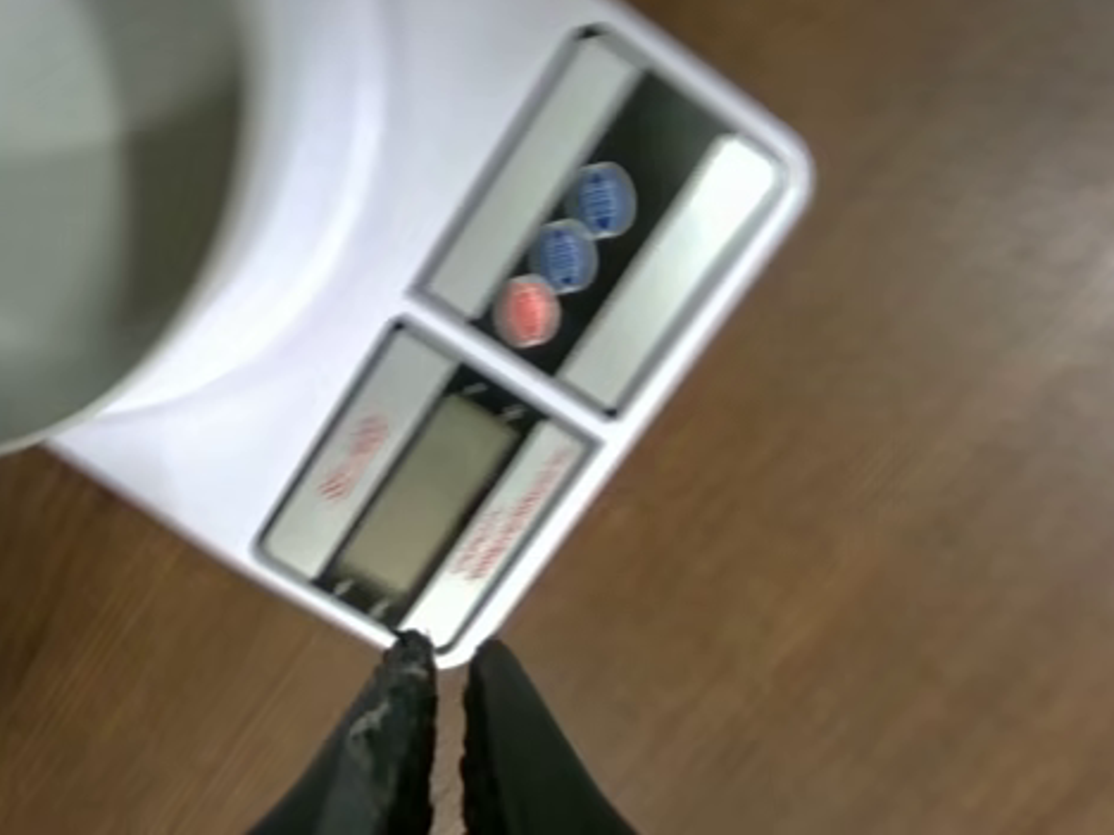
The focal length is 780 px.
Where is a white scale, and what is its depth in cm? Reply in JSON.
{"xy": [529, 191], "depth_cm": 16.8}
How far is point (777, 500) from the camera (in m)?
0.196
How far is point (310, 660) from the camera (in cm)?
21.6
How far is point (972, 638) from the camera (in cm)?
19.8
